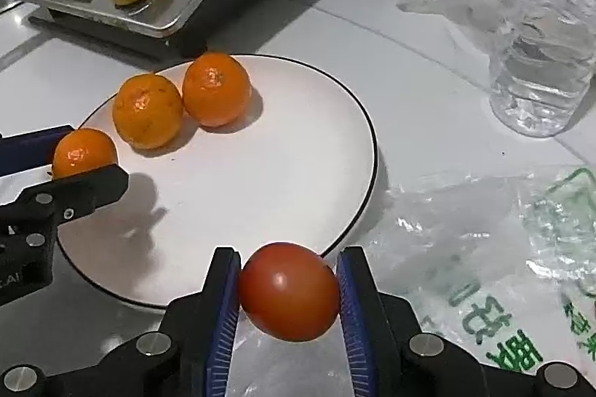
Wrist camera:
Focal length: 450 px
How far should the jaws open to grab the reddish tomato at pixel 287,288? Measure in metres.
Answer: 0.028 m
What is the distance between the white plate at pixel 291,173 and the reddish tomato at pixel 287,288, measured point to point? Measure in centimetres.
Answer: 13.9 cm
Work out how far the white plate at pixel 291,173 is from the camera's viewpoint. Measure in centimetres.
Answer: 24.4 cm
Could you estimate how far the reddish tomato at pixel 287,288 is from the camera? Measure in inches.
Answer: 4.2 in
